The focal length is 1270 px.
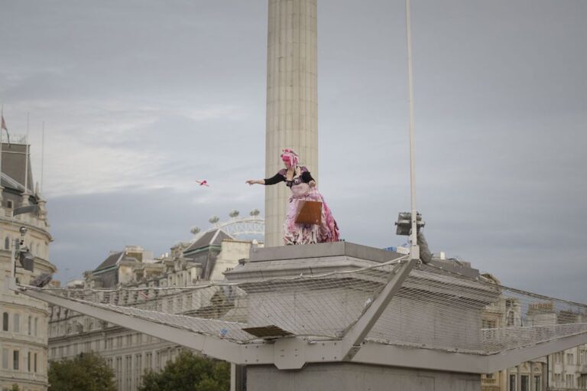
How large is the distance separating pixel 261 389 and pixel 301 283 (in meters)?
2.70

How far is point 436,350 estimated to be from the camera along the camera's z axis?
31.0 meters

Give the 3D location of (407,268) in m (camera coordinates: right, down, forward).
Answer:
(2.33, 1.49, 26.12)

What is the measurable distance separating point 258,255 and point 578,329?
10.6 metres

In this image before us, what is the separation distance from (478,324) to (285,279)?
6.98 meters

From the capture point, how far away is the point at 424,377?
1210 inches

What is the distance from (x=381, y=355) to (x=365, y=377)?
25.8 inches

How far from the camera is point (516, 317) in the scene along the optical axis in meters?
36.0

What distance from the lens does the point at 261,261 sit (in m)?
29.9

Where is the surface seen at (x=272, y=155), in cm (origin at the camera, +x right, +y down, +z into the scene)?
(-77, -146, 4659)

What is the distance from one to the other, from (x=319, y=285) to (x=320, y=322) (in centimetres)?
86

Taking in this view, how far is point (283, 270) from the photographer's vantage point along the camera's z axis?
29.2 metres

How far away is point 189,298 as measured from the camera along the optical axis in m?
33.2

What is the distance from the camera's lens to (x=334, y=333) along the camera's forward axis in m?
28.5

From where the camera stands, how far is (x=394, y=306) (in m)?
30.0

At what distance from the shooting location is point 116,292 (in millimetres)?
32281

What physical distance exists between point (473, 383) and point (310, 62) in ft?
57.1

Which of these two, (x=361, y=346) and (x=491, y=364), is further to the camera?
(x=491, y=364)

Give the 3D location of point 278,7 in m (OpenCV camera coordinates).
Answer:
(-0.55, -6.93, 46.81)
